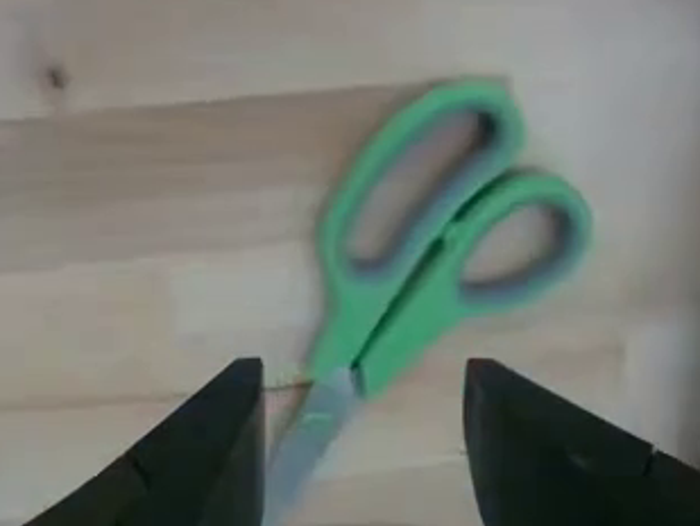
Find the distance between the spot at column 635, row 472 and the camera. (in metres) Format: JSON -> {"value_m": 0.072}
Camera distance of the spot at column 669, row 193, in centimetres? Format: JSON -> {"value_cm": 24.0}
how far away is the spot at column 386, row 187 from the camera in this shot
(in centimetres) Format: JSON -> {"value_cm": 22.2}
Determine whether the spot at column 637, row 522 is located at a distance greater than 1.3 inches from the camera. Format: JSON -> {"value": true}
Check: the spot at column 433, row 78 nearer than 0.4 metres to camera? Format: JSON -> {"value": true}
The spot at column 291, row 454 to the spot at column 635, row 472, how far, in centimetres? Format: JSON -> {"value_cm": 19.9}
